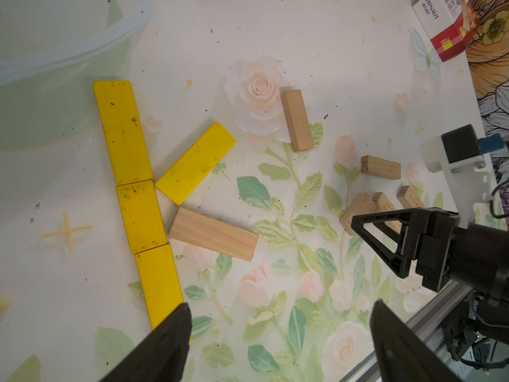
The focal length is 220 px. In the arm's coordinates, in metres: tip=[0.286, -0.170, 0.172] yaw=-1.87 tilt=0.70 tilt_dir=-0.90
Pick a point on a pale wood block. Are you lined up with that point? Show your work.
Pale wood block: at (197, 229)
Where the gripper would land if lowered straight down: (221, 255)
Offset right in the image ≈ -0.025 m
Offset up in the image ≈ 0.026 m
Image right, in the arm's axes = (cos(yaw), sin(yaw)) = (cos(-1.87), sin(-1.87)) = (-0.295, -0.956)
Image up, in the arm's axes = (-sin(yaw), cos(yaw)) = (0.956, -0.295)
Move = offset right × image right + offset up × image up = -0.025 × (-0.295, -0.956) + 0.026 × (0.956, -0.295) = (0.032, 0.016) m
New position = tip + move = (0.286, -0.170) + (0.032, 0.016) = (0.318, -0.154) m
Length of the move = √(0.032² + 0.016²) = 0.036 m
Lined up (within 0.02 m)? 0.036 ≥ 0.02, so no
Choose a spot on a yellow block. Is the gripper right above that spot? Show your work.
Yellow block: at (197, 162)
Where the gripper would land if lowered straight down: (221, 255)
Offset right in the image ≈ -0.026 m
Offset up in the image ≈ 0.090 m
Image right, in the arm's axes = (cos(yaw), sin(yaw)) = (cos(-1.87), sin(-1.87)) = (-0.295, -0.956)
Image up, in the arm's axes = (-sin(yaw), cos(yaw)) = (0.956, -0.295)
Move = offset right × image right + offset up × image up = -0.026 × (-0.295, -0.956) + 0.090 × (0.956, -0.295) = (0.094, -0.002) m
New position = tip + move = (0.286, -0.170) + (0.094, -0.002) = (0.380, -0.172) m
Length of the move = √(0.094² + (-0.002)²) = 0.094 m
Lined up (within 0.02 m)? 0.094 ≥ 0.02, so no
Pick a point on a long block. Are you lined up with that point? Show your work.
Long block: at (135, 195)
Where the gripper would land if lowered straight down: (221, 255)
Offset right in the image ≈ -0.078 m
Offset up in the image ≈ 0.056 m
Image right, in the arm's axes = (cos(yaw), sin(yaw)) = (cos(-1.87), sin(-1.87)) = (-0.295, -0.956)
Image up, in the arm's axes = (-sin(yaw), cos(yaw)) = (0.956, -0.295)
Move = offset right × image right + offset up × image up = -0.078 × (-0.295, -0.956) + 0.056 × (0.956, -0.295) = (0.077, 0.058) m
New position = tip + move = (0.286, -0.170) + (0.077, 0.058) = (0.363, -0.112) m
Length of the move = √(0.077² + 0.058²) = 0.096 m
Lined up (within 0.02 m)? 0.096 ≥ 0.02, so no
